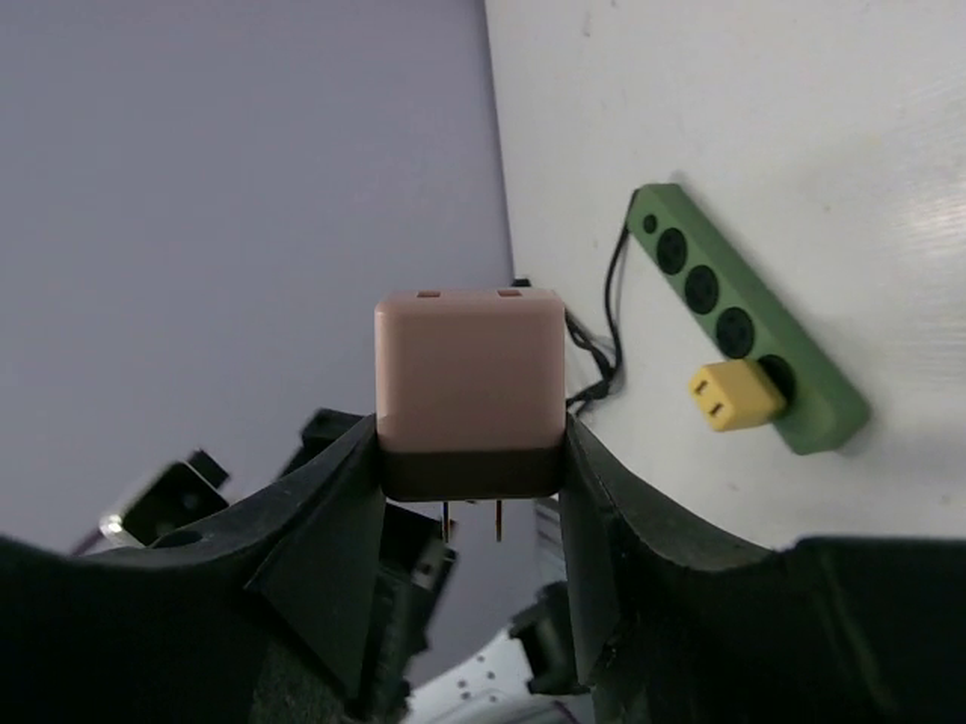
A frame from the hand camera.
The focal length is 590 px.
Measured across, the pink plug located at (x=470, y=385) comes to 1.6 in.
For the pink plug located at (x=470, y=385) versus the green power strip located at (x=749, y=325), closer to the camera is the pink plug.
